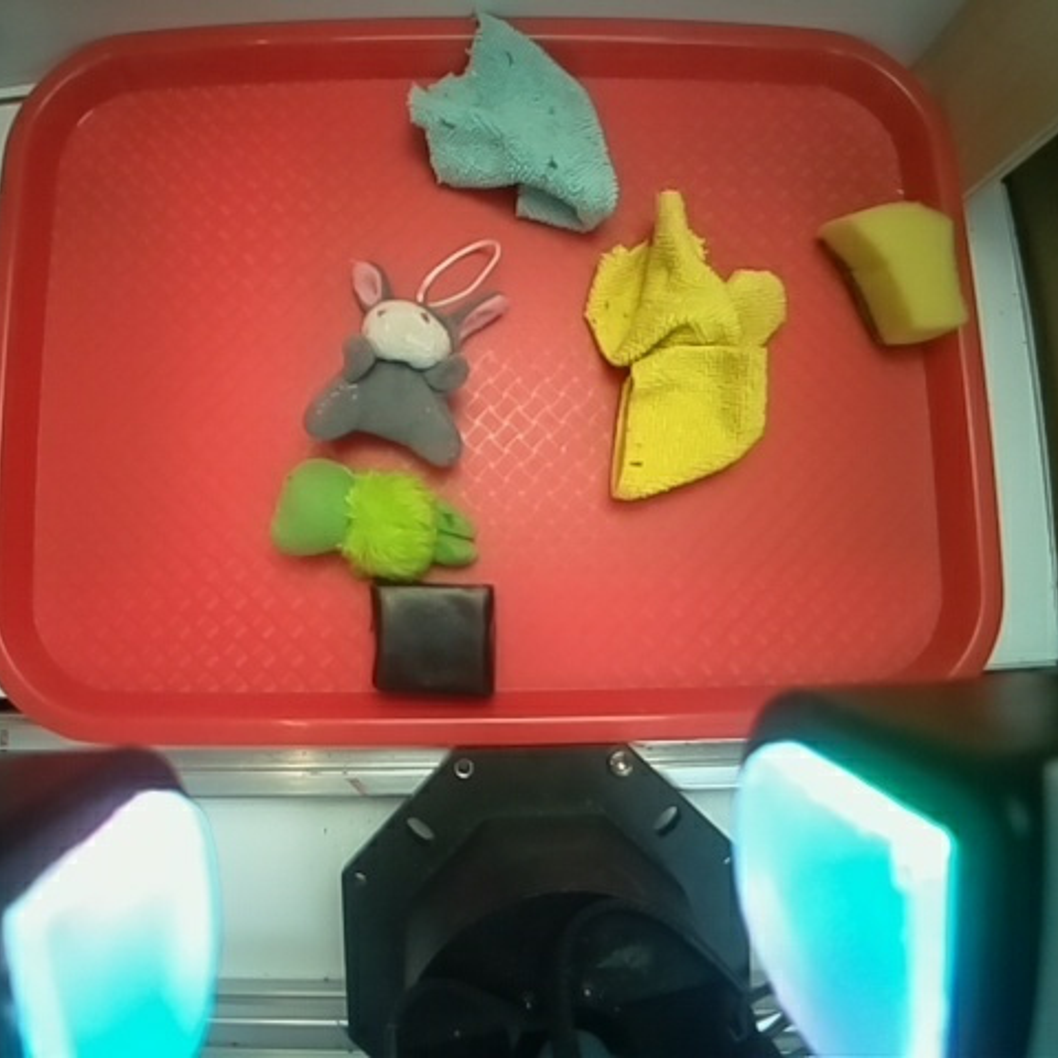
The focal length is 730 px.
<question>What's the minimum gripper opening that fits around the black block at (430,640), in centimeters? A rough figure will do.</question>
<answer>4 centimeters.</answer>
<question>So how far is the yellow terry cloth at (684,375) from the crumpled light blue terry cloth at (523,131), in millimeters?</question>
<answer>112 millimeters.</answer>
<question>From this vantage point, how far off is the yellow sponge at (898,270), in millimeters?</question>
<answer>263 millimeters.</answer>
